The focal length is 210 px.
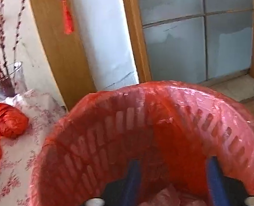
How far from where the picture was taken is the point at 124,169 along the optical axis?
0.381 meters

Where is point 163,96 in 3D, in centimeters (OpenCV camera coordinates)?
(5.7, -1.0, 32.2)

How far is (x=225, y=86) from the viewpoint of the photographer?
1.450m

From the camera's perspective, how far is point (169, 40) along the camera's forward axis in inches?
49.14

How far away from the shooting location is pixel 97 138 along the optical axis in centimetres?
33.0

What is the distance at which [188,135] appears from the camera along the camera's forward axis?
33.2 cm

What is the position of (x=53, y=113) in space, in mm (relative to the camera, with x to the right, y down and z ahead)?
(-148, 19, 397)

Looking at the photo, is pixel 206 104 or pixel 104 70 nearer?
pixel 206 104

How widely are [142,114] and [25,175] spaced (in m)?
0.208

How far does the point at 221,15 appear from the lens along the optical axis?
120.7 centimetres

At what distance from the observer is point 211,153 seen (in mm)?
311

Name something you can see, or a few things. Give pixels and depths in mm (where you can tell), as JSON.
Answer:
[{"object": "frosted glass door", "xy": [191, 6]}, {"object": "red slotted basket", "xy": [93, 141], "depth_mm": 326}]

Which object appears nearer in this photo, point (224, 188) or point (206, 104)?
point (224, 188)

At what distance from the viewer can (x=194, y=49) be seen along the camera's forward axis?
4.304ft

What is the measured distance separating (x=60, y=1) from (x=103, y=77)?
39.0 centimetres

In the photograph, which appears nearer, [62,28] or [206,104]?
[206,104]

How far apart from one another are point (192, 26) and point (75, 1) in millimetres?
787

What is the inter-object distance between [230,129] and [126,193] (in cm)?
21.5
